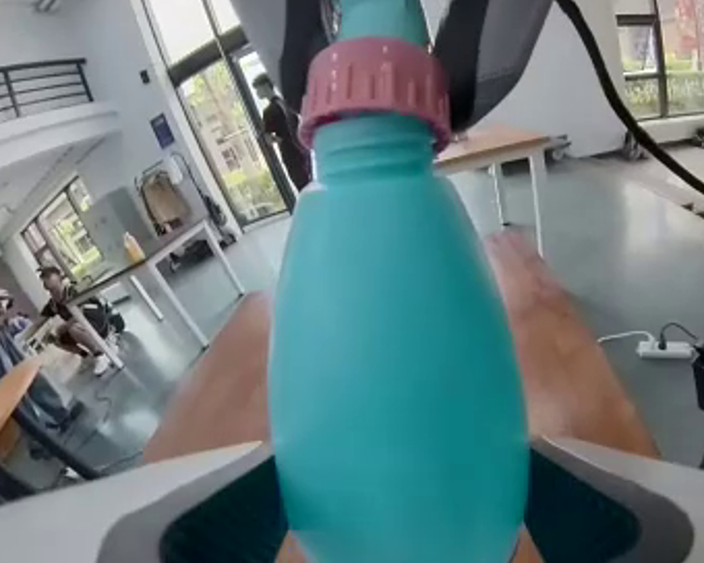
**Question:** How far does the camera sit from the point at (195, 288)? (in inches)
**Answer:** ~135.9 inches.

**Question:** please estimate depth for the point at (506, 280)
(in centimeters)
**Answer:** ~41.2 centimeters.

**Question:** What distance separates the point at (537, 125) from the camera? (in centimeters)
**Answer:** ~312.7 centimeters.

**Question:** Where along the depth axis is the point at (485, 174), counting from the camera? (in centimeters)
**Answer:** ~320.6 centimeters.

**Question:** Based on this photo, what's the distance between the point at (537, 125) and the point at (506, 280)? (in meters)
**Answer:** ~3.851 meters.

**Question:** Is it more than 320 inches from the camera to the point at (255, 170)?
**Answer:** No.

